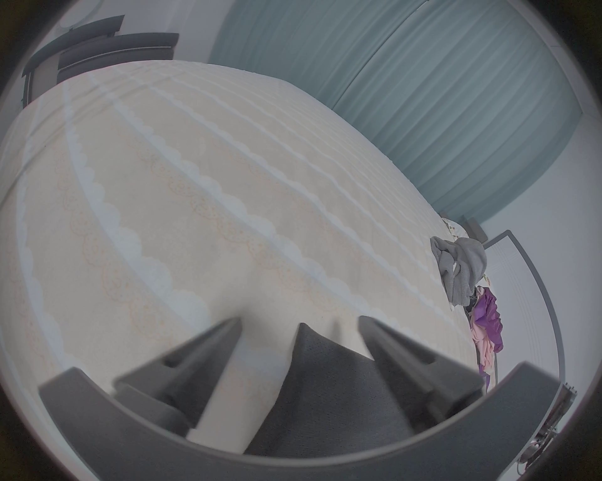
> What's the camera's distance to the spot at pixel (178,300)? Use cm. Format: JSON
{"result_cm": 7.4}
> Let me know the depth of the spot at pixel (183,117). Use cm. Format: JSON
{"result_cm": 14.8}
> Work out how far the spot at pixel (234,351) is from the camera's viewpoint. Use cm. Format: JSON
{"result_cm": 7.6}
